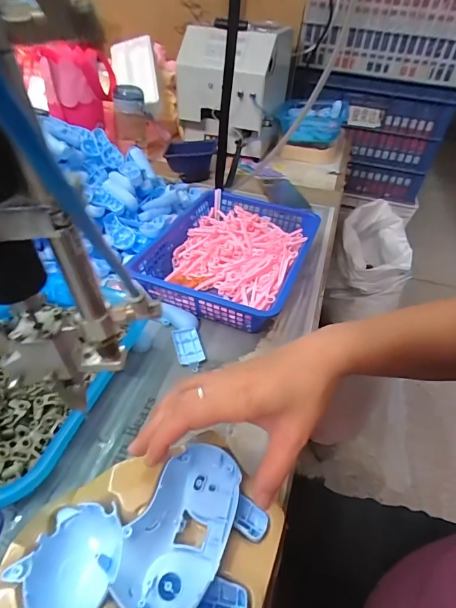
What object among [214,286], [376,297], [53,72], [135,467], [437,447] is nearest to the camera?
[135,467]

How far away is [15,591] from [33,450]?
4.53 inches

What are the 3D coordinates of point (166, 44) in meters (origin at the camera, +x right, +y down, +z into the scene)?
(-0.217, -0.918, 1.341)

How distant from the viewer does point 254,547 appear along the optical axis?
286mm

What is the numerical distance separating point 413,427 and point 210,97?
105.9cm

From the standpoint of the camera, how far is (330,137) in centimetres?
96.1

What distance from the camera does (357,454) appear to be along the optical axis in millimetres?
1105

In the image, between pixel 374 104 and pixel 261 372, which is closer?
pixel 261 372

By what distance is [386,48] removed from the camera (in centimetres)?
128.4

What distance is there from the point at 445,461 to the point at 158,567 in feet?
3.577

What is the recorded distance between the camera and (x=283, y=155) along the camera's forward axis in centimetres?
101.9

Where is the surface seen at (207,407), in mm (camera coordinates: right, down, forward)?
(-14, 72, 267)

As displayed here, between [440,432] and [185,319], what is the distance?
3.123 feet

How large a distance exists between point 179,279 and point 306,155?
0.673 metres

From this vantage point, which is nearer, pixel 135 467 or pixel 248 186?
pixel 135 467

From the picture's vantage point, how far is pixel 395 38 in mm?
1289

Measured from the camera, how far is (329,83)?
1322mm

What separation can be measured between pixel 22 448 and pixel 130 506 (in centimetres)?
12.4

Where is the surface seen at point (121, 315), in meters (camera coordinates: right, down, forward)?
(-0.049, 0.005, 0.175)

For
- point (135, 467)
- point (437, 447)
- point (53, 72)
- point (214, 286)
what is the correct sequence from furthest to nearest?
point (437, 447), point (53, 72), point (214, 286), point (135, 467)

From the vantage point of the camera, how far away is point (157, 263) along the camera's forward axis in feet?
1.851

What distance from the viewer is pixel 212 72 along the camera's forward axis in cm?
87.7

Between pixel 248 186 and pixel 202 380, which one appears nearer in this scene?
pixel 202 380
